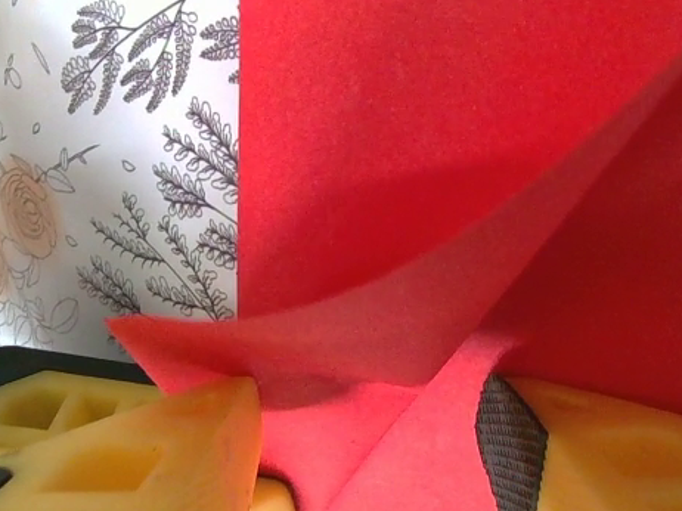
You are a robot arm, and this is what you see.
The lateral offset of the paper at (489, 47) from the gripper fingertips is 13 millimetres right.
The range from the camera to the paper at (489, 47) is 72 millimetres.
